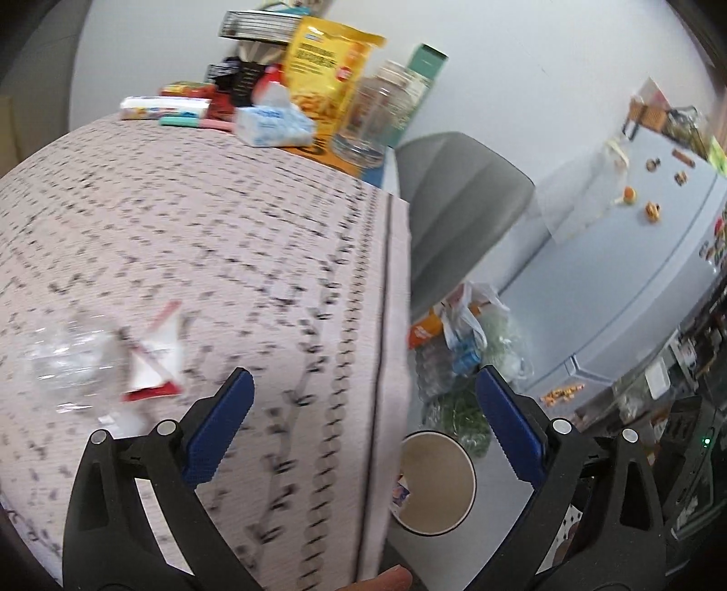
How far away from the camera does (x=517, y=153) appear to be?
79.5 centimetres

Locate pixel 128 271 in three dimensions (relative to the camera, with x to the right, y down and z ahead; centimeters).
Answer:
(-19.2, -1.6, 16.9)

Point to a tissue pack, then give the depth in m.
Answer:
[273, 127], 0.395 m

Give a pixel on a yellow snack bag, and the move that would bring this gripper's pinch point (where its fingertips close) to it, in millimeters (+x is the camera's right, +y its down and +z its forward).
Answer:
(327, 77), offset (-78, -510, 356)

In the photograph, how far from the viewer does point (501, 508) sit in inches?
32.97

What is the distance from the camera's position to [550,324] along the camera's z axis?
0.850 meters

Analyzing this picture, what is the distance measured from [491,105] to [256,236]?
34.90 inches

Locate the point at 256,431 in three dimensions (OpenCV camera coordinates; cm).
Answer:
(-6.5, 8.5, 14.6)

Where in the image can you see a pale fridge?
(636, 273)

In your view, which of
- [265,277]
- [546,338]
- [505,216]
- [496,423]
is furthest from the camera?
[546,338]

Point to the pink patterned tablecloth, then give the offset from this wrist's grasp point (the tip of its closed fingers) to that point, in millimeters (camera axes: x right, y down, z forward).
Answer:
(227,237), offset (-131, -87, 114)

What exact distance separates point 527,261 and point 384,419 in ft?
3.803

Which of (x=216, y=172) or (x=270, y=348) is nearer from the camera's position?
(x=270, y=348)

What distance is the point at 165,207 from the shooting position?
23.2 cm

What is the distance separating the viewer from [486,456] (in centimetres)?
101.8

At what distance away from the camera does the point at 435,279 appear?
28.00 inches

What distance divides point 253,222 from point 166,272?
113 millimetres

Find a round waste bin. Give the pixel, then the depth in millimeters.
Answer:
(436, 482), 586 millimeters

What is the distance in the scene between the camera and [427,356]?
116.6 centimetres

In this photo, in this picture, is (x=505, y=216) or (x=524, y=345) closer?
(x=505, y=216)

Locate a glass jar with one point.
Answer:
[377, 118]

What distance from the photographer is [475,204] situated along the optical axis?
0.677 meters

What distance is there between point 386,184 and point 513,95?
0.654 meters
